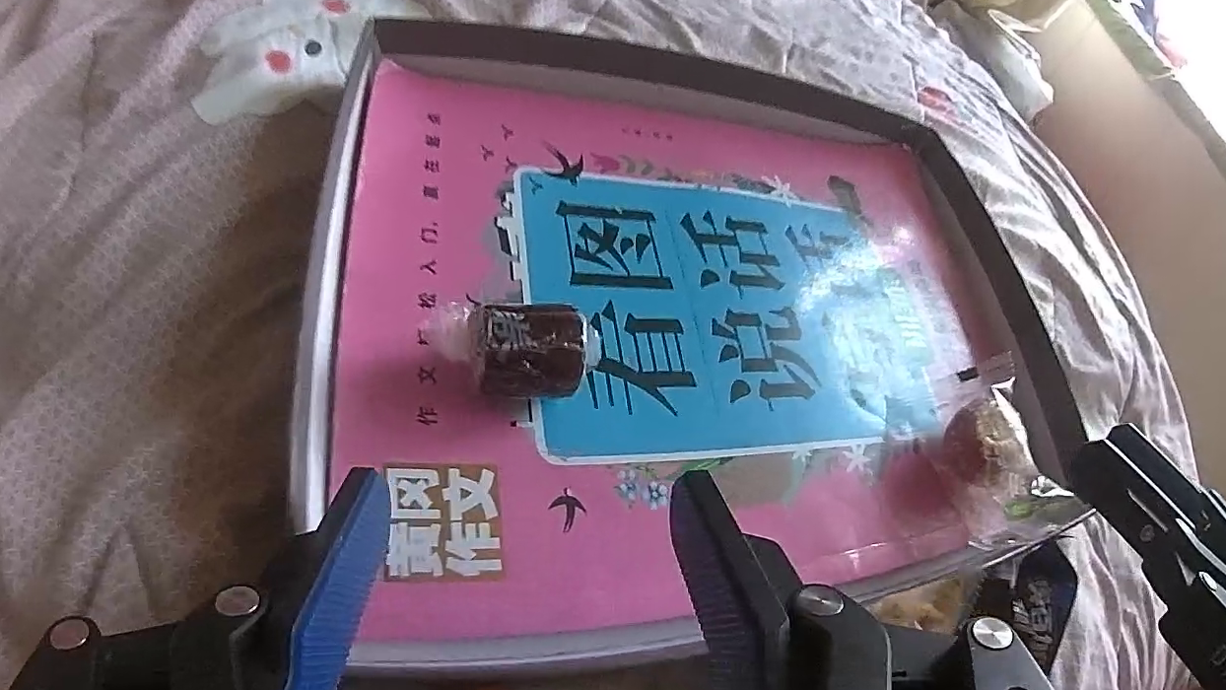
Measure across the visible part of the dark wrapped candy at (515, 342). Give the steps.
Physical size ≈ 2.6 cm
Edges: (515, 304), (515, 399)
Apparent size = 399 − 304 = 95 px
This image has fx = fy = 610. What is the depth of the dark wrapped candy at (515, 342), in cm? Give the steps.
Distance = focal length × physical size / apparent size = 610 × 2.6 / 95 = 16.7 cm
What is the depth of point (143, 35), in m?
0.223
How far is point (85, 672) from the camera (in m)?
0.052
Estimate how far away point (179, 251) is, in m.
0.170
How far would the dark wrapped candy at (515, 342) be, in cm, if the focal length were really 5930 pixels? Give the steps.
Distance = focal length × physical size / apparent size = 5930 × 2.6 / 95 = 162.3 cm
